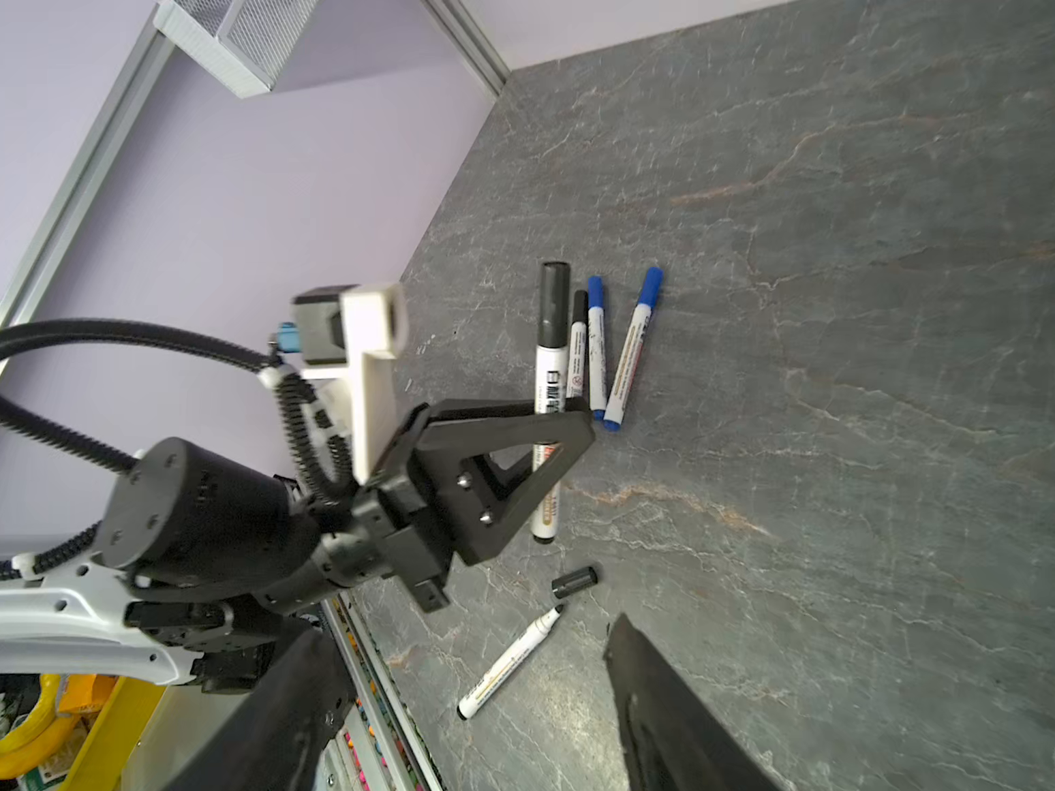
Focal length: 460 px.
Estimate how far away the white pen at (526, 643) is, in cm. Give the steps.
Physical span: about 12.6 cm
Endpoints: (459, 715), (563, 604)
Span in pixels = sqrt((563 - 459)^2 + (715 - 604)^2) = 152 px
Distance = focal length * physical span / span in pixels = 460 * 12.6 / 152 = 38.1 cm
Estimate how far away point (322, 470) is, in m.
0.219
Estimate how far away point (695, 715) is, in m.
0.070
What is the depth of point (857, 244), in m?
0.308
